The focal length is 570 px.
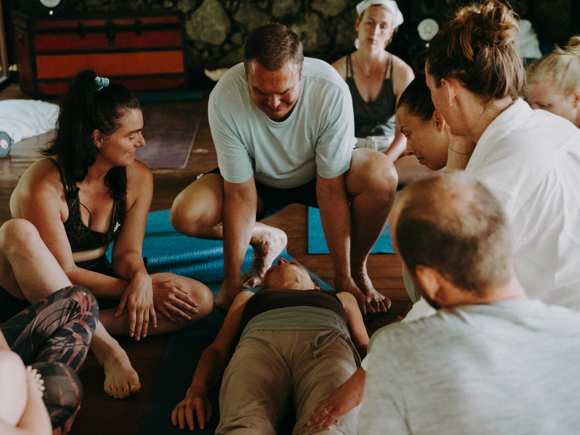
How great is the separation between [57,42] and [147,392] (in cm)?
463

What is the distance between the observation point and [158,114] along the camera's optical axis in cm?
494

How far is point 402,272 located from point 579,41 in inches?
39.8

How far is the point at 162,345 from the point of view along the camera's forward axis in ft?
5.98

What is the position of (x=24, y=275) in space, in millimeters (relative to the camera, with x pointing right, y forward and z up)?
(-706, 1511, -154)

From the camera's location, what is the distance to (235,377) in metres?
1.39

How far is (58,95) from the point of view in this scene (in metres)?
5.44

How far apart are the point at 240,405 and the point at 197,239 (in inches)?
53.1

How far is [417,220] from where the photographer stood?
0.79 m

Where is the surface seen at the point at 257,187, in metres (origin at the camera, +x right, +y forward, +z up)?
(-0.13, 2.18, 0.12)

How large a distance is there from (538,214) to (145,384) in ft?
3.76

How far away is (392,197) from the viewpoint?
2.08 m

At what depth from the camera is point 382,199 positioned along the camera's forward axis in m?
2.07

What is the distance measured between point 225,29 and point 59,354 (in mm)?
5328

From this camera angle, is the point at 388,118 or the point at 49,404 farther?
the point at 388,118

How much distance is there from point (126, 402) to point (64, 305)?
0.35m

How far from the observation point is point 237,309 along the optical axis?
1.77 meters

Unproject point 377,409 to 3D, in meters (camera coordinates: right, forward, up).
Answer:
(0.13, 0.82, -0.28)

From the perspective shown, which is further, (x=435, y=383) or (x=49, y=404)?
(x=49, y=404)

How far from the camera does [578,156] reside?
46.7 inches

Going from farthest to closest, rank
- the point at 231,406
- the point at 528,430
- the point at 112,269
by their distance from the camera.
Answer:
the point at 112,269 > the point at 231,406 > the point at 528,430

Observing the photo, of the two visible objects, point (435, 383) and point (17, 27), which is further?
point (17, 27)

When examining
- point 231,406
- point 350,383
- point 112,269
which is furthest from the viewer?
point 112,269
